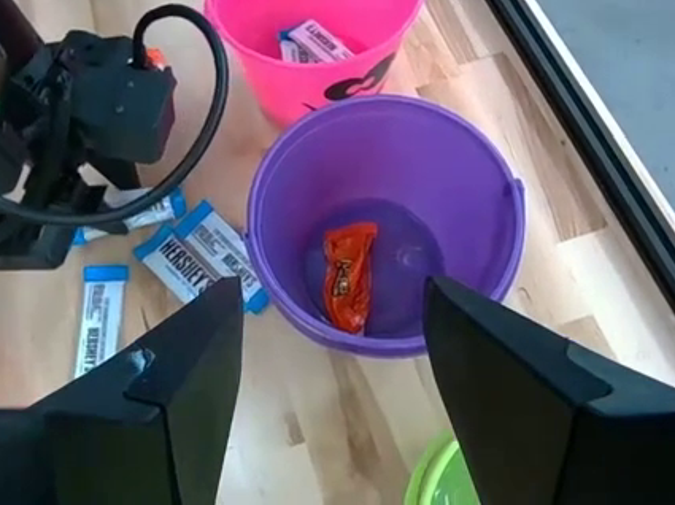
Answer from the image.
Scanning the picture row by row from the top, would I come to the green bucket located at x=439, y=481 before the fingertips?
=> No.
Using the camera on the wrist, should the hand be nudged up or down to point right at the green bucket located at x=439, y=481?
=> Down.
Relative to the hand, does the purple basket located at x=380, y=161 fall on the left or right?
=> Right.
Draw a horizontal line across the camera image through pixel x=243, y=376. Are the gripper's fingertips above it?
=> Yes.
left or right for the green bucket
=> Right.
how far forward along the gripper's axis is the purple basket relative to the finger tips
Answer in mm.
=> 249 millimeters.
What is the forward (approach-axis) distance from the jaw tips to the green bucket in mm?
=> 80 millimeters.
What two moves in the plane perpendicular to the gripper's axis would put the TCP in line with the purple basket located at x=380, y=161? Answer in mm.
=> Right by 46 millimeters; down by 32 millimeters.
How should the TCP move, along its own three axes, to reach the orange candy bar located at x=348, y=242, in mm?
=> Right by 26 millimeters; down by 90 millimeters; forward by 243 millimeters.
